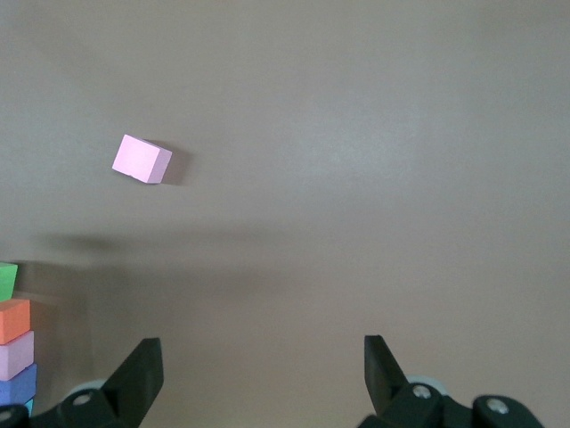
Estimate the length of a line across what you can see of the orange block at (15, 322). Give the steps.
Real size ≈ 6.8 cm
Opposite edges: (15, 299), (15, 338)
Size in pixels = 338 − 299 = 39 px
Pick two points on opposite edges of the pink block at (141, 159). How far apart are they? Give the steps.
Real size ≈ 6.0 cm
Opposite edges: (135, 177), (148, 143)
Size in pixels = √((148 − 135)² + (177 − 143)²) = 36 px
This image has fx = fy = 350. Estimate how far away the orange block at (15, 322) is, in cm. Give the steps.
Distance = focal length × real size / size in pixels = 350 × 6.8 / 39 = 61.0 cm
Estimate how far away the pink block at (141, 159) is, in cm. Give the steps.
Distance = focal length × real size / size in pixels = 350 × 6.0 / 36 = 58.3 cm
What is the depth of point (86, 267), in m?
0.633
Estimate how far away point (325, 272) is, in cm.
62.2
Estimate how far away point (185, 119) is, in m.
0.599
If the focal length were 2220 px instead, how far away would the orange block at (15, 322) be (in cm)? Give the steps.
Distance = focal length × real size / size in pixels = 2220 × 6.8 / 39 = 387.1 cm
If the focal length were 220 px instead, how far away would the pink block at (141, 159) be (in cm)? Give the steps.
Distance = focal length × real size / size in pixels = 220 × 6.0 / 36 = 36.7 cm
